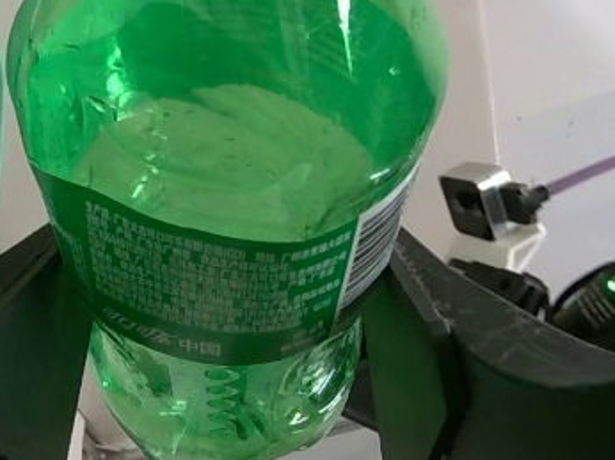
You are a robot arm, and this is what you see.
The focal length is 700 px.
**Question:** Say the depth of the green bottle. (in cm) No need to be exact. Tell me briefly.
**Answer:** I'd estimate 8 centimeters.

